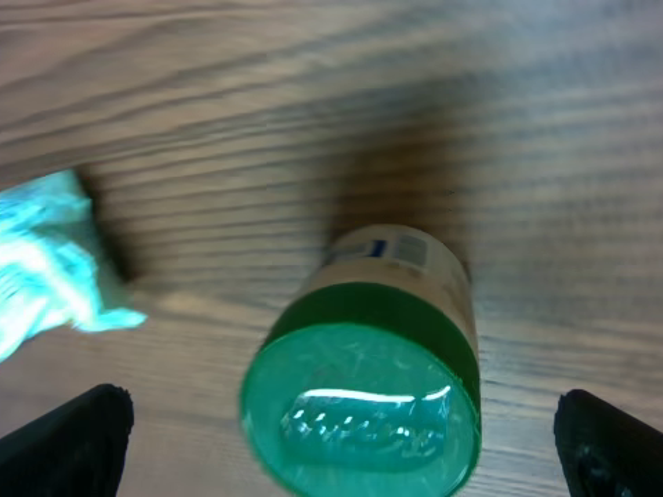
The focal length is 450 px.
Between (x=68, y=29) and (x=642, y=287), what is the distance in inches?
10.05

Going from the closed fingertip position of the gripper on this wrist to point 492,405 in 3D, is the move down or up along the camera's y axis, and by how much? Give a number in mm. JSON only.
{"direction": "down", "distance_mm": 38}

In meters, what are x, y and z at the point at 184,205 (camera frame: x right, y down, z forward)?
(-0.066, -0.020, 0.205)

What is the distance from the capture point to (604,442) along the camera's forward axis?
7.7cm

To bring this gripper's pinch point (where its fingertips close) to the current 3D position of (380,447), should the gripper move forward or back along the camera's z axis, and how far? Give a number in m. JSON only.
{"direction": "forward", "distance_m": 0.023}

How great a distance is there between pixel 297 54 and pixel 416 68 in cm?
4.5

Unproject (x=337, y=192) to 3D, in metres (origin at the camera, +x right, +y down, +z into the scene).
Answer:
(0.003, -0.023, 0.185)

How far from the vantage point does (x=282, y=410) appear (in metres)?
0.121

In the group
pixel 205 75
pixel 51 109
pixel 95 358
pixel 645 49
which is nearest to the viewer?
pixel 645 49

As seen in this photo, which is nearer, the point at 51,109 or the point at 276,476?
the point at 276,476

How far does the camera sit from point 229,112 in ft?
0.605

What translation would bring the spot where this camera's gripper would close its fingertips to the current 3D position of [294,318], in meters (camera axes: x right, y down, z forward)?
(-0.014, -0.016, 0.027)

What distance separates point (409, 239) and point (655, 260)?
0.095 m

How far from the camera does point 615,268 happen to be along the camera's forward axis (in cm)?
16.9

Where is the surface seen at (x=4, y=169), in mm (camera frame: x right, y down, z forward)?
(-158, -38, 221)

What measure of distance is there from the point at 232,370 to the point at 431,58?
17.2 centimetres

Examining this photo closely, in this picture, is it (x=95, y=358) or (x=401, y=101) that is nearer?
(x=401, y=101)

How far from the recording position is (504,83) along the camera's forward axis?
0.156 meters

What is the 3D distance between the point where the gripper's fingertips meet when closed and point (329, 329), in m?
0.023

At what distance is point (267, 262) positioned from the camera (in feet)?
0.672

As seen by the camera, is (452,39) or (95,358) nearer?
(452,39)

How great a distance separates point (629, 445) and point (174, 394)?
22.6cm

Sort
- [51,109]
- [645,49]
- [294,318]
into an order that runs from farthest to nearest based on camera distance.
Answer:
1. [51,109]
2. [645,49]
3. [294,318]

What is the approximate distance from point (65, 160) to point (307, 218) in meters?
0.118

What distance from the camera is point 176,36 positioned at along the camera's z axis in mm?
179

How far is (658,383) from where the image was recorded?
0.591ft

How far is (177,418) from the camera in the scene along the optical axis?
253 mm
